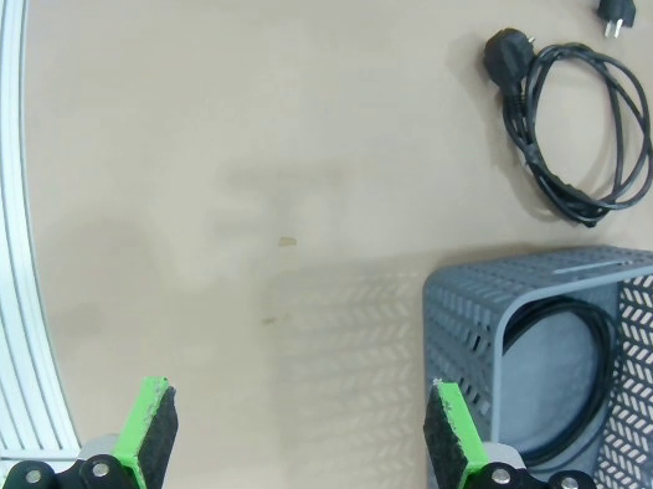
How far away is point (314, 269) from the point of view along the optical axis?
318 millimetres

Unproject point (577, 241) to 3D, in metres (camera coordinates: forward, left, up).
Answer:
(0.352, -0.219, 0.005)

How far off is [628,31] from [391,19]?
25.4 cm

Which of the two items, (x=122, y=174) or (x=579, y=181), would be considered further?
(x=579, y=181)

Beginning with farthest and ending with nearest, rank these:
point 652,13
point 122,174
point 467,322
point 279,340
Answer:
point 652,13 → point 279,340 → point 122,174 → point 467,322

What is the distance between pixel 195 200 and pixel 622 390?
41.7 cm

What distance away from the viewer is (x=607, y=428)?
0.373m

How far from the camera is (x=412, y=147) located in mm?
319

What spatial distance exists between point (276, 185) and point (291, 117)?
0.049m

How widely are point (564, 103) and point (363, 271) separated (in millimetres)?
225

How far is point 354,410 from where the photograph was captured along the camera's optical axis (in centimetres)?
33.6

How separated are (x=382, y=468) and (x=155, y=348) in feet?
0.690

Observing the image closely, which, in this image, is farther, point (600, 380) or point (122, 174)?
point (600, 380)

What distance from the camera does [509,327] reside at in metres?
0.344

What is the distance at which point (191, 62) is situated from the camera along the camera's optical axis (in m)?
0.288

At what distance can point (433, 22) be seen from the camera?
1.019 feet

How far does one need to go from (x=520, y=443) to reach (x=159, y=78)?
0.430 metres

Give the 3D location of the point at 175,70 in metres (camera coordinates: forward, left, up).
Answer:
(0.287, 0.105, 0.122)

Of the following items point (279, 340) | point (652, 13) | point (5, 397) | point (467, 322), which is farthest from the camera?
point (5, 397)

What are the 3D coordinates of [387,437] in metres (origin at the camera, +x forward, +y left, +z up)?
(0.344, -0.050, -0.158)

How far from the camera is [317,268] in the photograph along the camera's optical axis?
0.318 meters

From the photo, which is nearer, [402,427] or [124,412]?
[124,412]

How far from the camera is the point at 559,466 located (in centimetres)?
37.8
